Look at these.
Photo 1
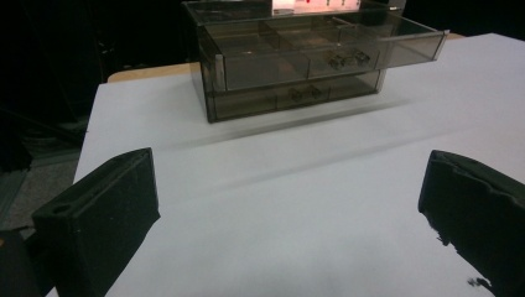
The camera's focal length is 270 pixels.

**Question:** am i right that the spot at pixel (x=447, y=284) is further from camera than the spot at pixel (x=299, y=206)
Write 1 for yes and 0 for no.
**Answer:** 0

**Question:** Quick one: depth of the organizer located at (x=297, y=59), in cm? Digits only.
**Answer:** 22.2

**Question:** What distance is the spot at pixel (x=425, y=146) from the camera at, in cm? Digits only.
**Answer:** 27.8

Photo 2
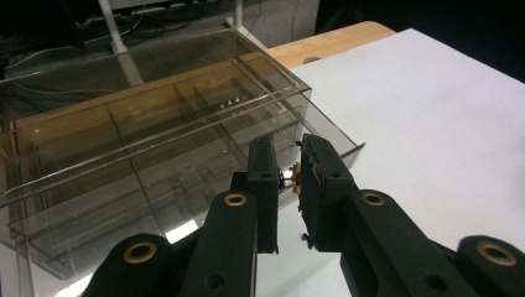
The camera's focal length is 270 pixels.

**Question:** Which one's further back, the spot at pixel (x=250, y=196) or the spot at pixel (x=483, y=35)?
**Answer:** spot at pixel (x=483, y=35)

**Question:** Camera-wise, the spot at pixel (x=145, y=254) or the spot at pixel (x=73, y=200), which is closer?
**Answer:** spot at pixel (x=145, y=254)

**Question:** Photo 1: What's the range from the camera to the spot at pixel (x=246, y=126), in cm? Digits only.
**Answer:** 30.5

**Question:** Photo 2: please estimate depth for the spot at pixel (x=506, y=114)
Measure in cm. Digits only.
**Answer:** 39.2

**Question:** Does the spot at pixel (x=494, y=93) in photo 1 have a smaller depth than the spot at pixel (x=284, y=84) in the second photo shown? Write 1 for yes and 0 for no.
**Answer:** 0

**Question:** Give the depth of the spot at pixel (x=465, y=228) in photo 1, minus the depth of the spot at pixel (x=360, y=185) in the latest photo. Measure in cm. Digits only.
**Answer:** -22.4

